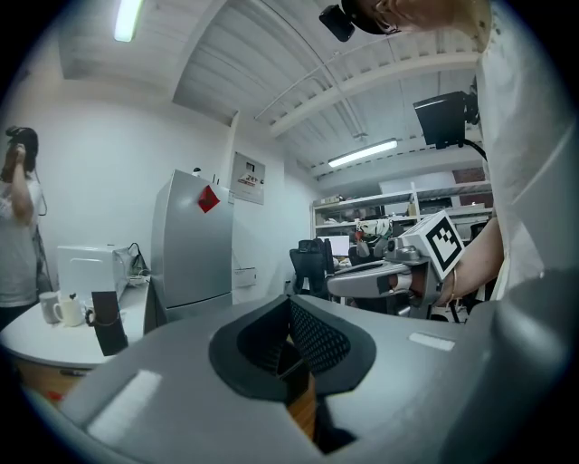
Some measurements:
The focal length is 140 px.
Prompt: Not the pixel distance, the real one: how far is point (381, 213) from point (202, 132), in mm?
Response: about 3608 millimetres

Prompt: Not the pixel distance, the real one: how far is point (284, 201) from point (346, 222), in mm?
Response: about 1302 millimetres

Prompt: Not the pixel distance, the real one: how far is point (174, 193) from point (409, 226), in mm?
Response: about 2973 millimetres

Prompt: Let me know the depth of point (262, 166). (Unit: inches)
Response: about 70.2 inches

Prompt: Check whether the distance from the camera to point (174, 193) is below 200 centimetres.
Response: yes

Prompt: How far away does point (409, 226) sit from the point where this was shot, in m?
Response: about 1.870 metres

